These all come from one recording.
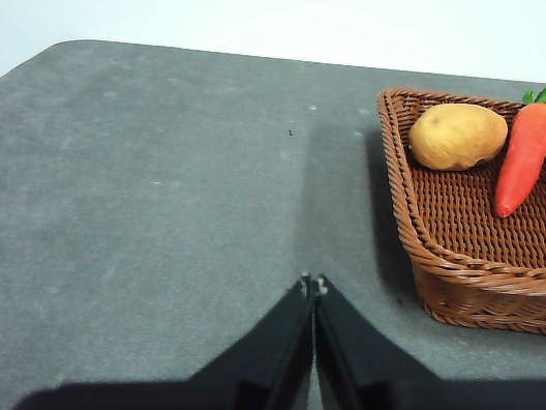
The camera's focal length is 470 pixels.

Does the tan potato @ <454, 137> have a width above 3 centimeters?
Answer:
Yes
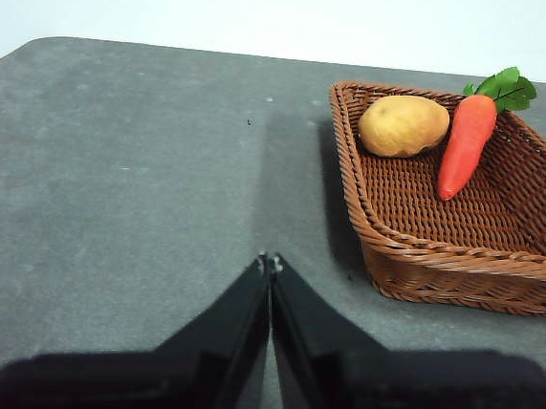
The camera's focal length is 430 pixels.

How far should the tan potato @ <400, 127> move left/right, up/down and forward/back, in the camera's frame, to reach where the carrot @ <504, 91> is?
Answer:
11.2 centimeters to the right / 3.9 centimeters up / 2.9 centimeters forward
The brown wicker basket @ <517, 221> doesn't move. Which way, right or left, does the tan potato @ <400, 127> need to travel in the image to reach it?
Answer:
Right
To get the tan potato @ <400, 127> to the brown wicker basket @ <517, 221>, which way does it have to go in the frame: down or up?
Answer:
Down
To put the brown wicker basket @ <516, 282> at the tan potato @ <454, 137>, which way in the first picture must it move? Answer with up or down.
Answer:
Up
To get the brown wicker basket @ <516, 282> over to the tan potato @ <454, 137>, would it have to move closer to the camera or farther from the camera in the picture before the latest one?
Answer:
Farther
